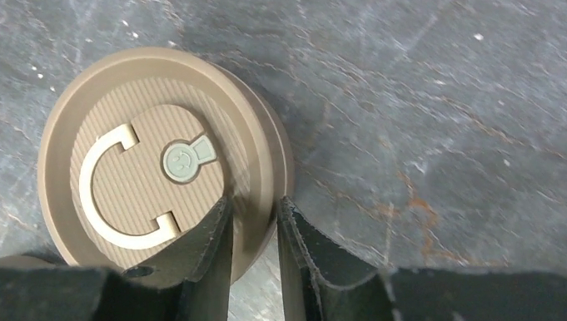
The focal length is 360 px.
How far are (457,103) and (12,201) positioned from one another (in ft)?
0.957

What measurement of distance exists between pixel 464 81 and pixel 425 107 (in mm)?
22

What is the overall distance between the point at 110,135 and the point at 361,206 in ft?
0.428

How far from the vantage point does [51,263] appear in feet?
0.778

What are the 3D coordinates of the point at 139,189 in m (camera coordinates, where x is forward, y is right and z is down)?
(0.151, -0.062, 0.012)

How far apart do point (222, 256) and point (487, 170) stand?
0.479 ft

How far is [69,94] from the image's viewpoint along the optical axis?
15.5 centimetres

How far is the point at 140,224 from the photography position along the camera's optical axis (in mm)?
152

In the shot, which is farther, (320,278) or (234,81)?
(234,81)

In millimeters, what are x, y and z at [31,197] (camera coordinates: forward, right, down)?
(239, -177, 26)

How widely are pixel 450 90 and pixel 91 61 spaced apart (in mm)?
214

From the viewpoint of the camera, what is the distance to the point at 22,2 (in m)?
0.233

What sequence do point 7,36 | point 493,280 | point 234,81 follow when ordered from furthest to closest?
point 7,36 > point 234,81 > point 493,280

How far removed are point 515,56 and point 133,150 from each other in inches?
7.24

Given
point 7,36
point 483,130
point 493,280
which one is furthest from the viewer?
point 7,36

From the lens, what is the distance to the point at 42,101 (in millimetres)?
233

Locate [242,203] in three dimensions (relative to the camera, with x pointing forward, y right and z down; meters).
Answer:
(0.148, -0.017, 0.018)

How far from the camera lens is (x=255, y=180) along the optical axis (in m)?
0.144

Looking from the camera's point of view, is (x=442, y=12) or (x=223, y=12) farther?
(x=223, y=12)

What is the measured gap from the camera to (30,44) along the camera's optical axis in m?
0.234

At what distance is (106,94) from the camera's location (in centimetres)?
15.8

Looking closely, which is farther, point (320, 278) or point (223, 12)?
point (223, 12)

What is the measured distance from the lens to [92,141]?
16.0 centimetres
